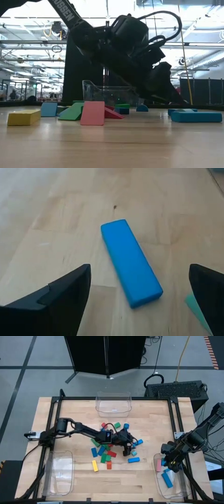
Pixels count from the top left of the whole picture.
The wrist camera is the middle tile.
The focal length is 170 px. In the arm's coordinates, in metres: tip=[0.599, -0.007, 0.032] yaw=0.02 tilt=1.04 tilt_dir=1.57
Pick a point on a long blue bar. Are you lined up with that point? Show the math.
Long blue bar: at (130, 262)
Going straight down, the gripper lands at: (137, 283)
Gap right in the image ≈ -0.005 m
Gap up in the image ≈ 0.017 m
Image right, in the arm's axes = (cos(yaw), sin(yaw)) = (cos(0.02), sin(0.02)) = (1.000, 0.020)
Image up, in the arm's axes = (-sin(yaw), cos(yaw)) = (-0.020, 1.000)
Move = gap right · image right + gap up · image up = -0.005 · (1.000, 0.020) + 0.017 · (-0.020, 1.000) = (-0.005, 0.017) m
New position = tip + move = (0.599, -0.007) + (-0.005, 0.017) = (0.594, 0.010) m
Length of the move = √((-0.005)² + 0.017²) = 0.018 m
Lined up (within 0.02 m)? 0.018 < 0.02, so yes
